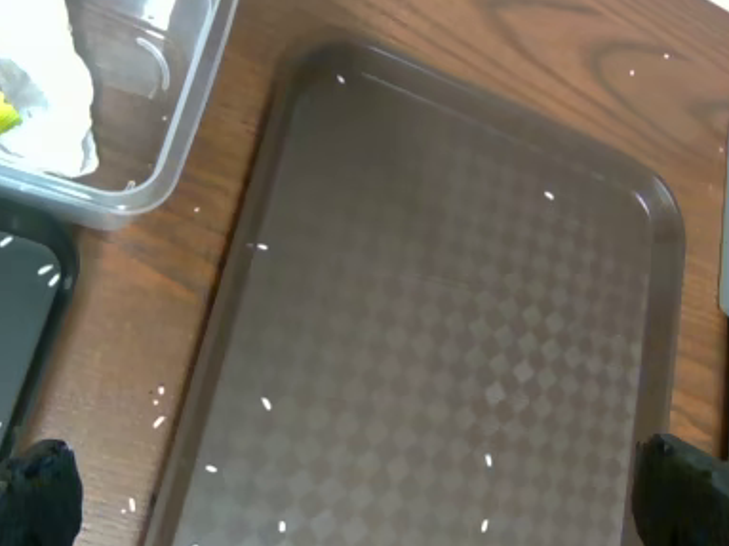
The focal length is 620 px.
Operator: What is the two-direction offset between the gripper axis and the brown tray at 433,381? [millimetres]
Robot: Move 47 millimetres right and 151 millimetres down.
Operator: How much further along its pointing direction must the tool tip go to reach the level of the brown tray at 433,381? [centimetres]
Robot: 22 centimetres or so.
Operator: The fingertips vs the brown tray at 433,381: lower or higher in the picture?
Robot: In the picture, the fingertips appear lower than the brown tray at 433,381.
